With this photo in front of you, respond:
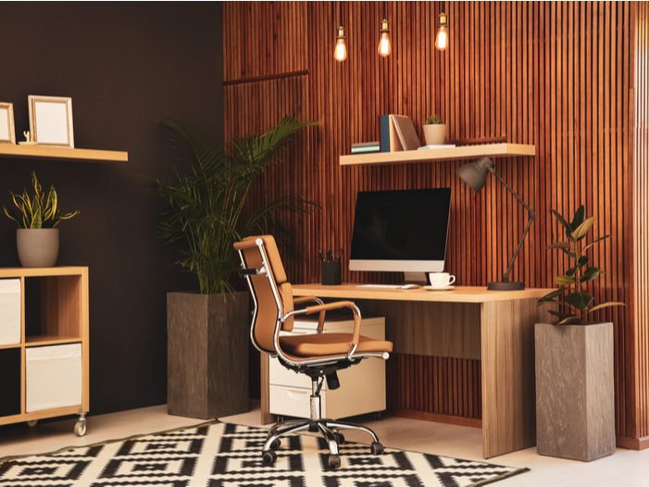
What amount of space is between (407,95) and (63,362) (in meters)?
2.80

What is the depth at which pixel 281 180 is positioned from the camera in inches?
241

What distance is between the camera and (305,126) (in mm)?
5871

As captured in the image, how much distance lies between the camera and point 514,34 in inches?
195

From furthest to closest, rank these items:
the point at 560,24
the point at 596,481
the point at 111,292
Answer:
the point at 111,292 > the point at 560,24 > the point at 596,481

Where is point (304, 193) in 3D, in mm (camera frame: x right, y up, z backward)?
(-151, 367, -5996)

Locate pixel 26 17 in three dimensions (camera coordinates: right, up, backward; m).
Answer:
(-1.95, 1.48, -5.28)

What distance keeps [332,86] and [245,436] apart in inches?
101

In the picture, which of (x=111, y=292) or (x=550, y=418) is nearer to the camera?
(x=550, y=418)

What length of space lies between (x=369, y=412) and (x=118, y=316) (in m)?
1.90

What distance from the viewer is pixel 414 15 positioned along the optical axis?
5.41m

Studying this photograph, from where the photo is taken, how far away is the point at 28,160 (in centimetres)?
527

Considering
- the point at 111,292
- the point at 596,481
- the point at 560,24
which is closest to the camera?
the point at 596,481

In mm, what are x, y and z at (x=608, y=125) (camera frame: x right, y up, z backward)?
(1596, 663, -4538)

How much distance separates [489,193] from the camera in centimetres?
504

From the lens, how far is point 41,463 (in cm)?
420

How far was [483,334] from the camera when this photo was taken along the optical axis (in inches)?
164

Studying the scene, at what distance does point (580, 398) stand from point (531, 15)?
2287mm

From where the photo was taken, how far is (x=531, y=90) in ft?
16.0

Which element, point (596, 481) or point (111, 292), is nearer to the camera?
point (596, 481)

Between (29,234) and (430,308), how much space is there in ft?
8.24

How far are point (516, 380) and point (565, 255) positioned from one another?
0.83m

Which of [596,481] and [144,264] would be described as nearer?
[596,481]
